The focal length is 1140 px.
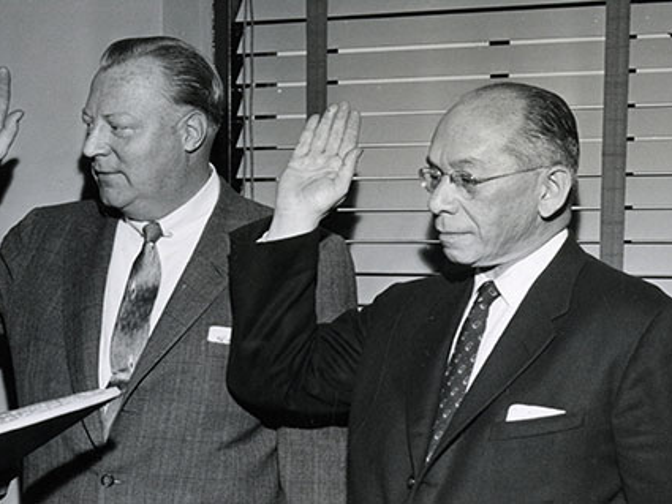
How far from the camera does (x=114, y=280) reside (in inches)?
111

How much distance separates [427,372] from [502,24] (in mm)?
1336

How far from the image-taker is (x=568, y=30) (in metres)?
3.28

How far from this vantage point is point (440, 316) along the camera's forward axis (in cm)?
250

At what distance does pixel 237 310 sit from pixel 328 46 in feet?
4.04

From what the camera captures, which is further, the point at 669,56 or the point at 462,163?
the point at 669,56

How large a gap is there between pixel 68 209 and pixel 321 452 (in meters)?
0.93

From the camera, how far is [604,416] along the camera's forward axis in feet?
7.28

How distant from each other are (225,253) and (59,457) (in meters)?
0.62

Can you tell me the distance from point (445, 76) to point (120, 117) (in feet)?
3.48

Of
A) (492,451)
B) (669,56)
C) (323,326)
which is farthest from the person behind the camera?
(669,56)

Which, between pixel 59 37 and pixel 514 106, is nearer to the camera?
pixel 514 106

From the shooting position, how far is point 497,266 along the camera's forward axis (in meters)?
2.44

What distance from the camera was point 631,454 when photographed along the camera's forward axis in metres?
2.18

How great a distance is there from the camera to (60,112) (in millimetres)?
3484

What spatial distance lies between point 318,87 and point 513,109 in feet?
3.79

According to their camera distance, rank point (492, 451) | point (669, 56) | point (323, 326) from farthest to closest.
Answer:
point (669, 56) > point (323, 326) > point (492, 451)

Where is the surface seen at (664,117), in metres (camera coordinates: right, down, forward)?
(0.92, -0.38, 3.24)

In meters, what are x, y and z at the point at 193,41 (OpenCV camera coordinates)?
(-0.42, -0.62, 3.38)

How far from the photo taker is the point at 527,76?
3.30 metres

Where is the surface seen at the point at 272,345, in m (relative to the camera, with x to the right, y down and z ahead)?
(-0.14, 0.20, 2.50)

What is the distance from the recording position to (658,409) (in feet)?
7.16

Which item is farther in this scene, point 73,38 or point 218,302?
point 73,38
